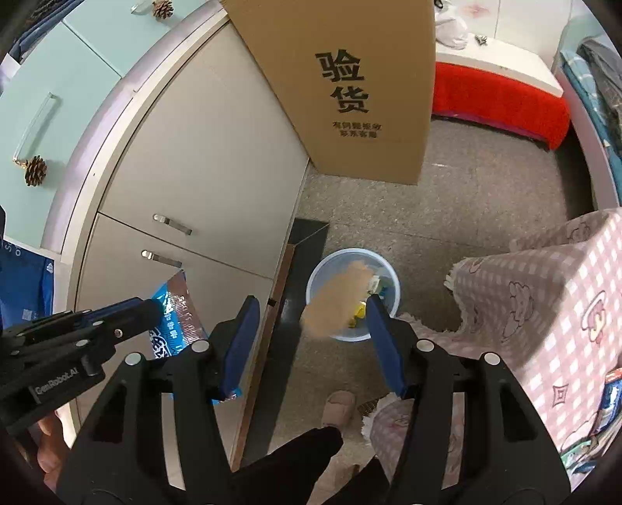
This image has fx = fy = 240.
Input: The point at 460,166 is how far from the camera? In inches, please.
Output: 33.4
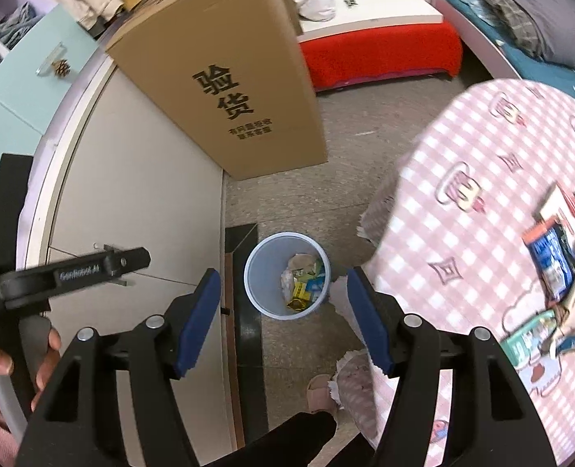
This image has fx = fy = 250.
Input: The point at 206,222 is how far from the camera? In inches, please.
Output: 35.9
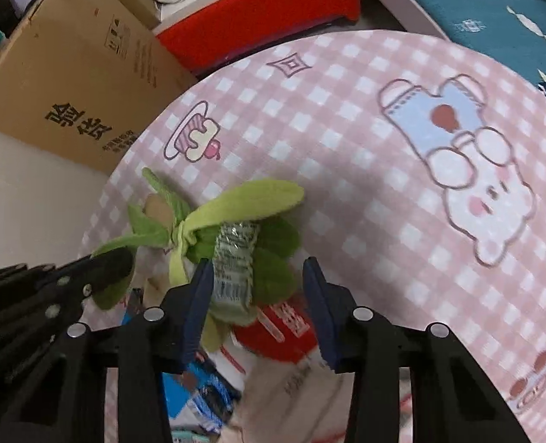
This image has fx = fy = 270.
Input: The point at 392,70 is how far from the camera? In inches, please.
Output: 5.9
